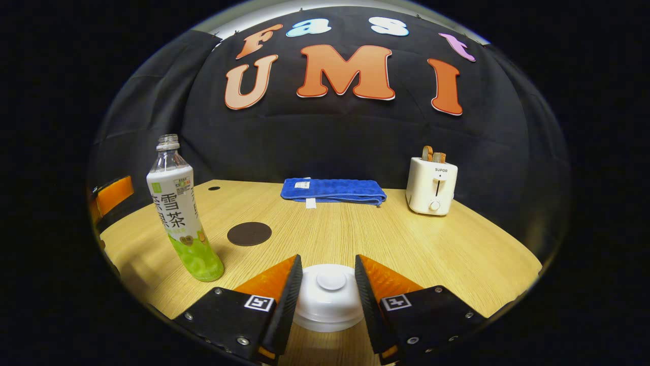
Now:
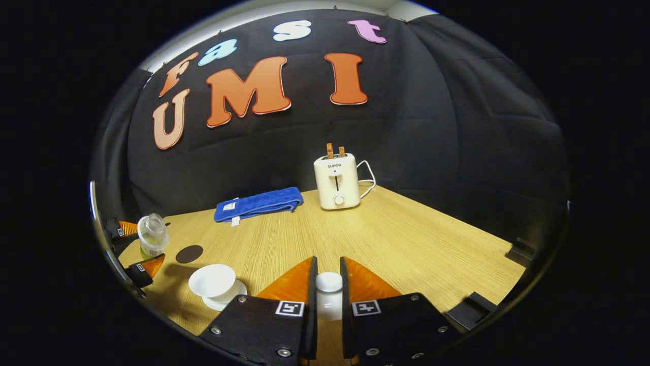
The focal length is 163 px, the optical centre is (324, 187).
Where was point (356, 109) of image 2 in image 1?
[450, 118]
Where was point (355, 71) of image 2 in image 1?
[454, 82]
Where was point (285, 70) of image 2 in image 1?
[390, 62]
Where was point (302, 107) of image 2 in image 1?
[403, 102]
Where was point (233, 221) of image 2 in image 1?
[307, 202]
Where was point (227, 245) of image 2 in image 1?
[307, 231]
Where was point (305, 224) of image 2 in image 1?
[399, 223]
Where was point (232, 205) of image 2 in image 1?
[306, 184]
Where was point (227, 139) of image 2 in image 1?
[317, 113]
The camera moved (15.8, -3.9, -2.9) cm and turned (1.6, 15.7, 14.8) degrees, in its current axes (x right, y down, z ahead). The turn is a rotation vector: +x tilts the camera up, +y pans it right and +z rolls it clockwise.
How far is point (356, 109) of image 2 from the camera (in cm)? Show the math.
In image 1: (450, 118)
Lens distortion: too large to triangulate
Estimated depth ≈ 63.9 cm
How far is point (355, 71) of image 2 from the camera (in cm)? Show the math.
In image 1: (454, 82)
Lens distortion: too large to triangulate
Estimated depth ≈ 55.3 cm
